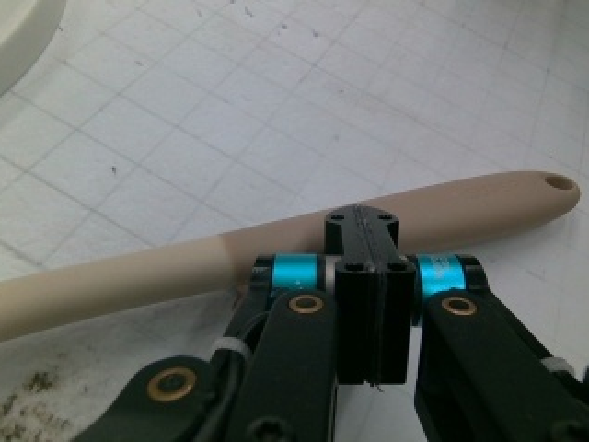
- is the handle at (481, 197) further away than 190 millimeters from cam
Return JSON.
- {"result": false}
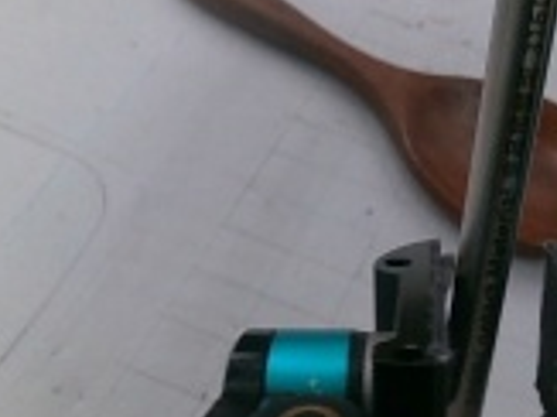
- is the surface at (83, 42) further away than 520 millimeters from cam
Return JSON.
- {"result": false}
